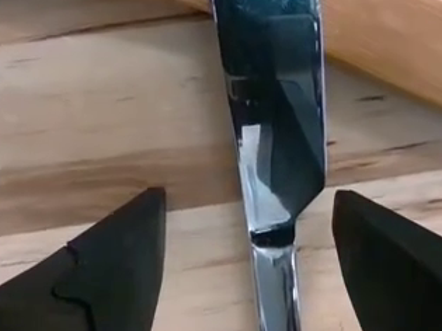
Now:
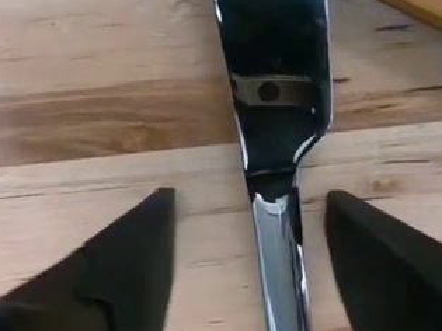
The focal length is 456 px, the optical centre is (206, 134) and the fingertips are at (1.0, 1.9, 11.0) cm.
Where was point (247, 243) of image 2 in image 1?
[245, 291]
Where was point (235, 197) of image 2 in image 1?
[235, 249]
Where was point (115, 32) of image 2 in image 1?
[126, 107]
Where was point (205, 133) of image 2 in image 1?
[209, 195]
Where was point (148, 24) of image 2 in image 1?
[157, 99]
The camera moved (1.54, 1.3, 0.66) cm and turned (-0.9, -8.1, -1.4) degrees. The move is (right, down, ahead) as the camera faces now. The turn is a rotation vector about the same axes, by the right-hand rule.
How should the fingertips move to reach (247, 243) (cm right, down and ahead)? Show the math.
Match in image 1: (245, 291)
Lens distortion: small
With the camera's turn undone = (245, 291) rotated by (0.9, 8.1, 1.4) degrees = (307, 288)
Shift in x = 307 - 247 = 60 px
Pixels from centre = 307 - 206 = 101 px
Depth = (focal length × move right - pixels from centre × move ahead) / shift = (456 × 1.54 - 101 × 0.66) / 60 = (702.24 - 66.66) / 60 = 635.58 / 60 = 10.6 cm
Right of the camera = (x - centre x) × depth / focal length = (247 - 206) × 10.6 / 456 = 1.0 cm
Down from the camera = (y - centre y) × depth / focal length = (243 - 134) × 10.6 / 456 = 2.5 cm
From the fingertips = (right, down, depth) - fingertips = (1.0, 2.5, 10.6) - (1.0, 1.9, 11.0) = (0.0, 0.6, -0.4) cm
Between the fingers? yes
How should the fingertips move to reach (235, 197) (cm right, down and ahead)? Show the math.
Match in image 1: (235, 249)
Lens distortion: small
With the camera's turn undone = (235, 249) rotated by (0.9, 8.1, 1.4) degrees = (298, 245)
Shift in x = 298 - 235 = 63 px
Pixels from centre = 298 - 206 = 92 px
Depth = (focal length × move right - pixels from centre × move ahead) / shift = (456 × 1.54 - 92 × 0.66) / 63 = (702.24 - 60.72) / 63 = 641.52 / 63 = 10.2 cm
Right of the camera = (x - centre x) × depth / focal length = (235 - 206) × 10.2 / 456 = 0.6 cm
Down from the camera = (y - centre y) × depth / focal length = (197 - 134) × 10.2 / 456 = 1.4 cm
From the fingertips = (right, down, depth) - fingertips = (0.6, 1.4, 10.2) - (1.0, 1.9, 11.0) = (-0.4, -0.5, -0.8) cm
Between the fingers? yes
